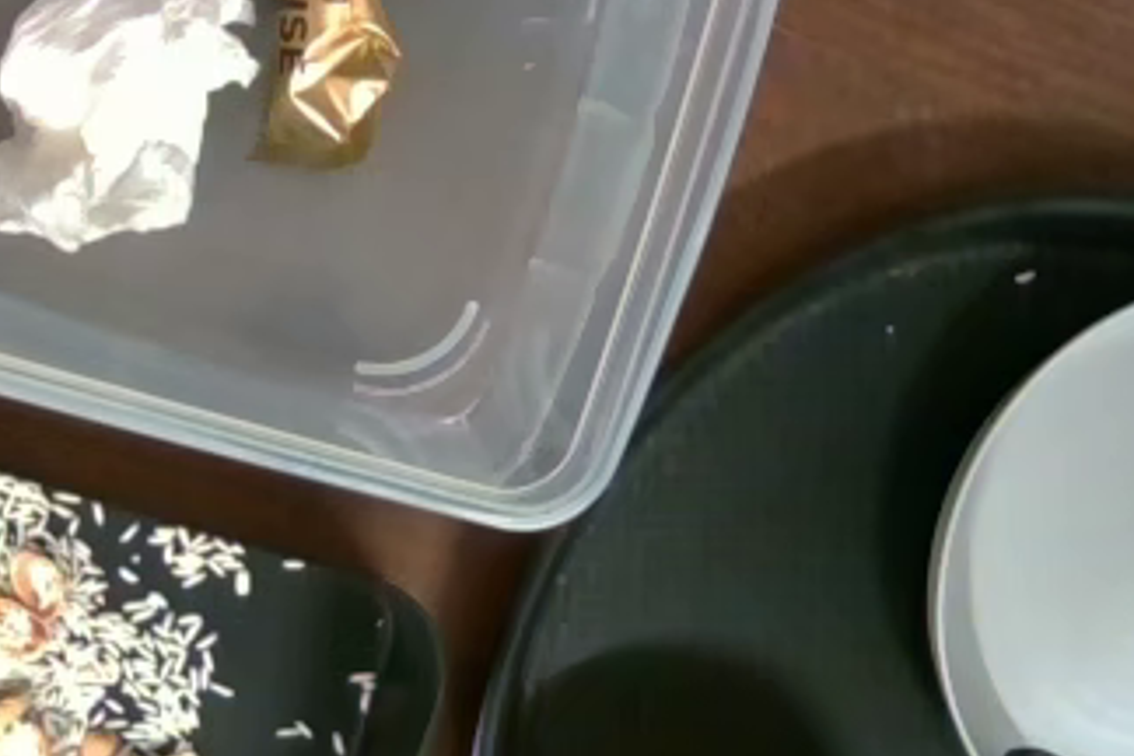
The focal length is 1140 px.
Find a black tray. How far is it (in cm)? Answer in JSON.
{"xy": [712, 687], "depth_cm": 34.8}
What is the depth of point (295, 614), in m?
0.330
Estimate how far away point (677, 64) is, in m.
0.317
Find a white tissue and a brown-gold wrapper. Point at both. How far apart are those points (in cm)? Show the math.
White tissue: pixel (124, 50), depth: about 26.1 cm
Brown-gold wrapper: pixel (341, 57), depth: about 28.6 cm
Gap across the image: about 4.8 cm
Depth gap = 28.6 - 26.1 = 2.5 cm
Total distance = sqrt(gap across the image^2 + depth gap^2) = sqrt(4.8^2 + 2.5^2) = 5.4 cm
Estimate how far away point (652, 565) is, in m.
0.341
